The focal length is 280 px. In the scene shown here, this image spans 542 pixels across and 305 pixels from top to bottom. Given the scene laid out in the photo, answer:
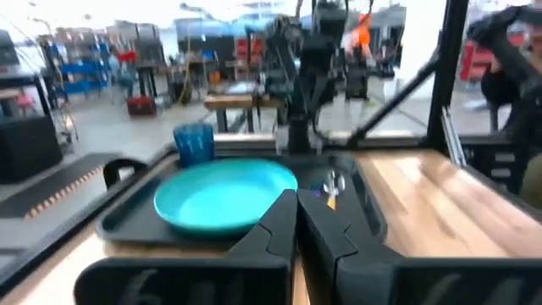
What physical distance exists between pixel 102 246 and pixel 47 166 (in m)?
3.32

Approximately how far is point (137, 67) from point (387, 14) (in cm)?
438.3

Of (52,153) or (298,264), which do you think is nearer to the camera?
(298,264)

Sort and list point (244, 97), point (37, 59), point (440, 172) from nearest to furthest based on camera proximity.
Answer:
point (440, 172) < point (244, 97) < point (37, 59)

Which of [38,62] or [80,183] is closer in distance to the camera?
[80,183]

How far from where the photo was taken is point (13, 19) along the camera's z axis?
356.6cm

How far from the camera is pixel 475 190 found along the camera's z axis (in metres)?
0.53

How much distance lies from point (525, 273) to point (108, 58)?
5.92 m

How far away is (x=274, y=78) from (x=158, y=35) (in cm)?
523.5

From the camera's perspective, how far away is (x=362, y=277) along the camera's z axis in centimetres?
4.9

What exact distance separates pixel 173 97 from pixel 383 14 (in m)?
4.03

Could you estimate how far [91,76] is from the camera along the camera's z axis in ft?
16.06

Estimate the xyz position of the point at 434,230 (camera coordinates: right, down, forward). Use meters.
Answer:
(0.249, 0.117, 0.419)

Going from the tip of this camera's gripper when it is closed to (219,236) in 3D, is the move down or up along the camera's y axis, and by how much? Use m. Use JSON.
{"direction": "down", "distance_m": 0.101}

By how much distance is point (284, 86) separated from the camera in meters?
0.54

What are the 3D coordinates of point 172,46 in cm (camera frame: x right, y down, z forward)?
(-184.7, -200.2, 501.6)

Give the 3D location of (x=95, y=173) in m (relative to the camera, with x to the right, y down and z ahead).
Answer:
(-1.818, 0.185, 2.786)

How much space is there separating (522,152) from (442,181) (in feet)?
1.12

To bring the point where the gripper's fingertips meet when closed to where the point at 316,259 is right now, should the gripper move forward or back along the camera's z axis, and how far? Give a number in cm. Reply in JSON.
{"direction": "back", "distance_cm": 3.4}

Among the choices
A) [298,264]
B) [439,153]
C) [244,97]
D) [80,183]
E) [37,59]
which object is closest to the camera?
[298,264]

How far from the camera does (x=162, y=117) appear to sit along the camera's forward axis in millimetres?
4857

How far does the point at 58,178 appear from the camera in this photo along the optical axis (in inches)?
106.93

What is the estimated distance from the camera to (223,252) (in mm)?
391

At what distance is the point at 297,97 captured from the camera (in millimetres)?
525

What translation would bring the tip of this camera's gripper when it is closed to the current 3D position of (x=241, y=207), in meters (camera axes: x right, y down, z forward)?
(-0.066, 0.076, 0.386)

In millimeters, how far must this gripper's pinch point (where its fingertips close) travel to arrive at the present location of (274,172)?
468

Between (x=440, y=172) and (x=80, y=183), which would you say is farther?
(x=80, y=183)
